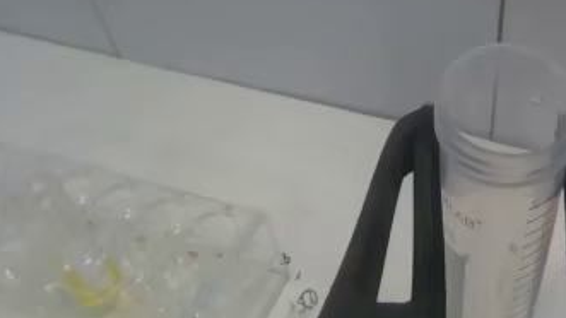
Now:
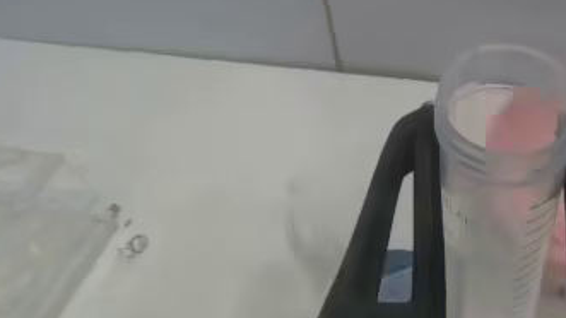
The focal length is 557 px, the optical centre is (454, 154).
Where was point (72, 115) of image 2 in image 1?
[241, 157]
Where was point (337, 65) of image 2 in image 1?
[489, 135]
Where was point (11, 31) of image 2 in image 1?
[185, 67]
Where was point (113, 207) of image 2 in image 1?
[284, 257]
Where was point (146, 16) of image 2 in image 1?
[315, 69]
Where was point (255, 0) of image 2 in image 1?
[426, 69]
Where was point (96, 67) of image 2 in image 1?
[260, 110]
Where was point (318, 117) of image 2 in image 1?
hidden
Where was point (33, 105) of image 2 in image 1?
[205, 142]
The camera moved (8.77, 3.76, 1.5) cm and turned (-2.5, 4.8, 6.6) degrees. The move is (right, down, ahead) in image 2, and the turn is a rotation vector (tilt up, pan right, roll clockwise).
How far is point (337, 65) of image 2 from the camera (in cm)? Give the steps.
Same point in image 1: (489, 135)
Lens distortion: small
Without the rotation = (489, 135) rotated by (2.5, -4.8, -6.6) degrees = (439, 109)
Shift in x = 439 - 337 = 102 px
Pixels from centre = 439 - 454 = -15 px
Depth = (focal length * move right - pixels from centre * move ahead) / shift = (557 * 8.77 - (-15) * 1.5) / 102 = (4884.89 - (-22.5)) / 102 = 4907.39 / 102 = 48.1 cm
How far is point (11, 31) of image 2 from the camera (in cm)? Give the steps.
Same point in image 1: (185, 67)
Lens distortion: too large to triangulate
Depth by eye ≈ 51.5 cm
